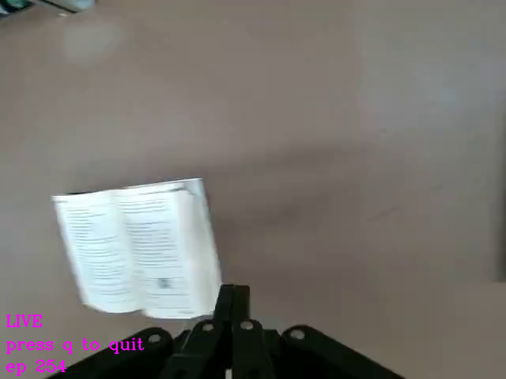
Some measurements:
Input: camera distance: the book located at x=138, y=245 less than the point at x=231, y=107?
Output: no
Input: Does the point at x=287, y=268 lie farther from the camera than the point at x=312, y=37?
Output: yes
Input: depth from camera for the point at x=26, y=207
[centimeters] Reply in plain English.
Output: It's 67.9 cm away.
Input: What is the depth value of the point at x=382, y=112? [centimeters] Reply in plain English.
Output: Approximately 39.4 cm.
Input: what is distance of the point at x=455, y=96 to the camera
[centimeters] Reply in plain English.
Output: Roughly 36.3 cm from the viewpoint.
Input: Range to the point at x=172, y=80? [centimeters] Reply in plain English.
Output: Close to 48.8 cm.
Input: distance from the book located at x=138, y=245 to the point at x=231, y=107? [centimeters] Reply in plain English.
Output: Approximately 28.9 cm.
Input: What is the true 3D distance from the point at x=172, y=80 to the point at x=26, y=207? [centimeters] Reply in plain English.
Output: I'd say 47.5 cm.
